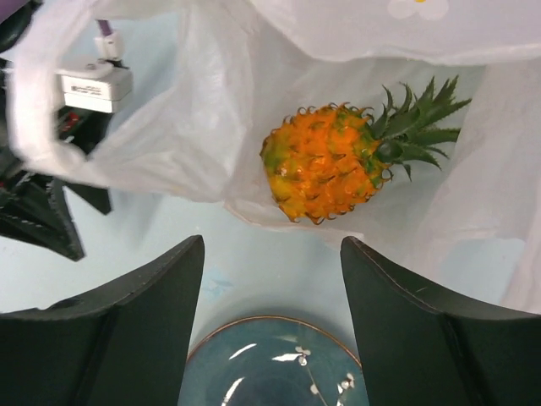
Pixel (x=187, y=231) is less than 900 millimeters from camera, true? Yes or no?
Yes.
Depth-wise, which is further back, pixel (x=144, y=288) or pixel (x=168, y=71)?
Pixel (x=168, y=71).
Of pixel (x=24, y=225) and pixel (x=84, y=218), which sits deeper in the scene?
Pixel (x=84, y=218).
